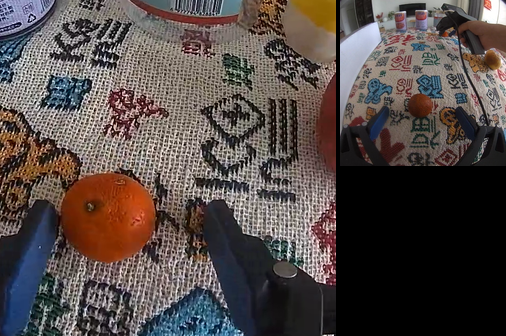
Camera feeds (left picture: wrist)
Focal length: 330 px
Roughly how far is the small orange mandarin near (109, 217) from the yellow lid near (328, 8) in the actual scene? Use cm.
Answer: 15 cm
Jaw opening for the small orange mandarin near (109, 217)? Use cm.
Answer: 3 cm
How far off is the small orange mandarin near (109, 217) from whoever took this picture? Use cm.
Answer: 11 cm
